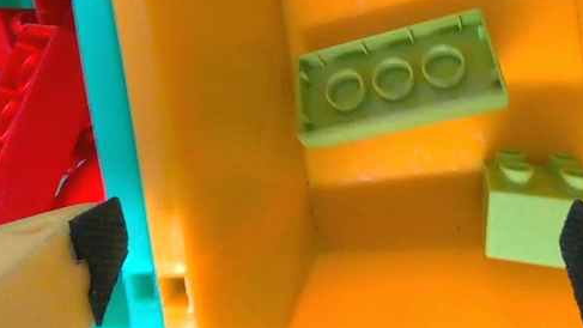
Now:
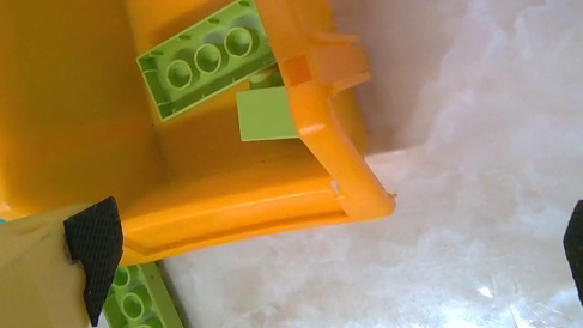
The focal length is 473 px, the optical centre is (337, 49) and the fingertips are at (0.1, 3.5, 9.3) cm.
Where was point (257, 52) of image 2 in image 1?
[467, 85]
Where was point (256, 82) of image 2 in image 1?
[519, 180]
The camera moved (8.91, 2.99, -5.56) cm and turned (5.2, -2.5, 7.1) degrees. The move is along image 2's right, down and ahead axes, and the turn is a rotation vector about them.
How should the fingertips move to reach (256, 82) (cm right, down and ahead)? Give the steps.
In image 1: (519, 180)
Lens distortion: small
Without the rotation = (519, 180) rotated by (-5.2, 2.5, -7.1) degrees = (567, 204)
Parallax in x = 567 - 256 = 311 px
Pixels from centre = 567 - 337 = 230 px
Depth = (focal length · move right - pixels from centre · move ahead) / parallax = (473 · 8.91 - 230 · (-5.56)) / 311 = (4214.43 - (-1278.8)) / 311 = 5493.23 / 311 = 17.7 cm
Right of the camera = (x - centre x) · depth / focal length = (256 - 337) · 17.7 / 473 = -3.0 cm
Down from the camera = (y - centre y) · depth / focal length = (82 - 49) · 17.7 / 473 = 1.2 cm
Offset = (right, down, depth) - fingertips = (-3.0, 1.2, 17.7) - (0.1, 3.5, 9.3) = (-3.1, -2.3, 8.4) cm
Would the fingertips close on that exact spot? no
